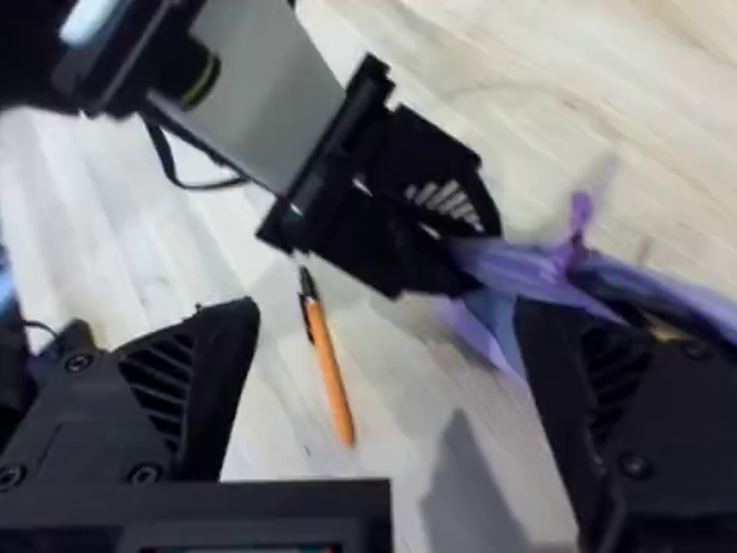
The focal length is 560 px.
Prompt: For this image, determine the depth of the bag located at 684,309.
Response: 9.6 inches.

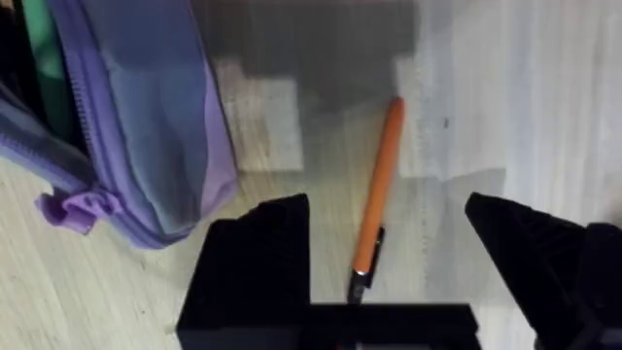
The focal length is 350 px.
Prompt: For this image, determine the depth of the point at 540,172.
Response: 9.1 inches.

